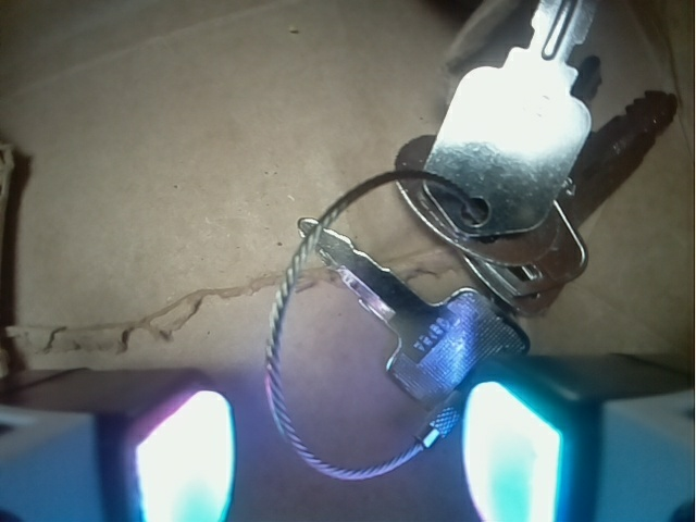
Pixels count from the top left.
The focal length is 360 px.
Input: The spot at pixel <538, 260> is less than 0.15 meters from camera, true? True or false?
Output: True
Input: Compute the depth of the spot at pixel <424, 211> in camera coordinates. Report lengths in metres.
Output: 0.072
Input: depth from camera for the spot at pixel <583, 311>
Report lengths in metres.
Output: 0.072
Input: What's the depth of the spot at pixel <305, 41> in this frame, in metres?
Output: 0.078
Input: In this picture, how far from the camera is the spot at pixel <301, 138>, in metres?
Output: 0.076
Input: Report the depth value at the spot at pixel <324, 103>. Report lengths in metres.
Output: 0.077
